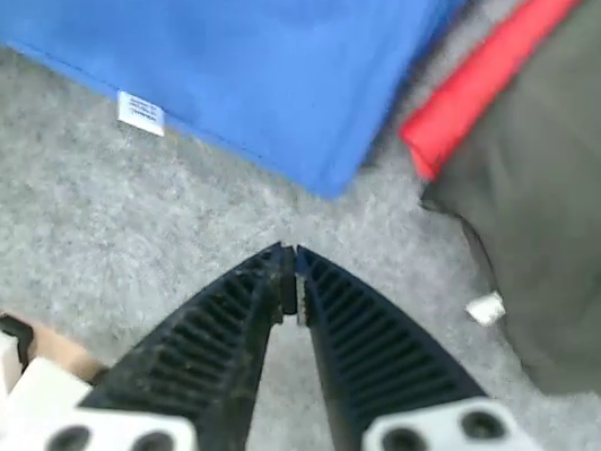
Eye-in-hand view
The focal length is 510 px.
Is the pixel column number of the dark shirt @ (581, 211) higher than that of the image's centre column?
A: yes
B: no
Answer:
A: yes
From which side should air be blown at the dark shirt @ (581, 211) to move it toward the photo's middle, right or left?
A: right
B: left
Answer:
A: right
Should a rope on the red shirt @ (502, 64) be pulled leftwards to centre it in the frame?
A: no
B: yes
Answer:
B: yes
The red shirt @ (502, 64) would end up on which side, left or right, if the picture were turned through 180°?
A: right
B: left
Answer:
B: left
